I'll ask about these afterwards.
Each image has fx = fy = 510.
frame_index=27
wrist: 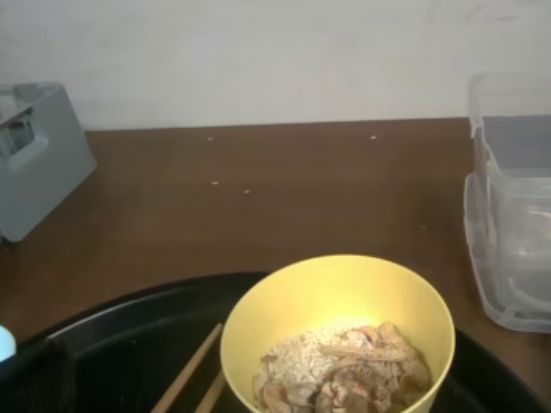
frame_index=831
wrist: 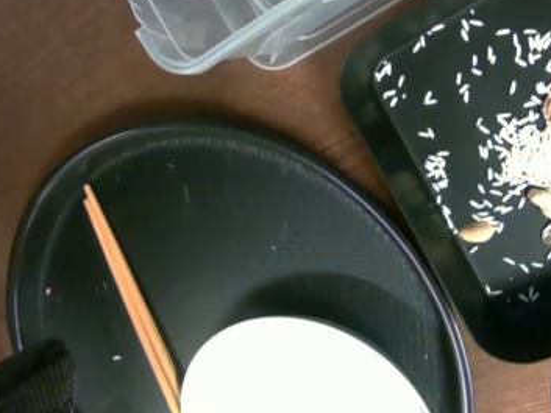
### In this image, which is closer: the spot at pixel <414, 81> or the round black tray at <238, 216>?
The spot at pixel <414, 81>.

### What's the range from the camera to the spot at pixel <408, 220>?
~11.2 in.

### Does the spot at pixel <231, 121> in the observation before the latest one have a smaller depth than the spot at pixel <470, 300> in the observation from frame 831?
No.

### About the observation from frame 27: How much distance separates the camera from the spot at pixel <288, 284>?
~11.7 in.

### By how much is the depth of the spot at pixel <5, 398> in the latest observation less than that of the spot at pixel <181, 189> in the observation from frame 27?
17.9 in.

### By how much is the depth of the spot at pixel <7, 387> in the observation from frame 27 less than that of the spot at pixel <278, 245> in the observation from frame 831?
10.1 in.

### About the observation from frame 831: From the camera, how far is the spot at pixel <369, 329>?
~12.8 in.

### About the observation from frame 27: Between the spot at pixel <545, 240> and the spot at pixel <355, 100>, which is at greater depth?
The spot at pixel <355, 100>.

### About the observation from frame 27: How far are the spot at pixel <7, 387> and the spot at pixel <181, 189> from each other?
~18.1 in.

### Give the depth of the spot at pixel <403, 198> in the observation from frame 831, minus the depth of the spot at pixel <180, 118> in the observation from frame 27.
-15.2 in.

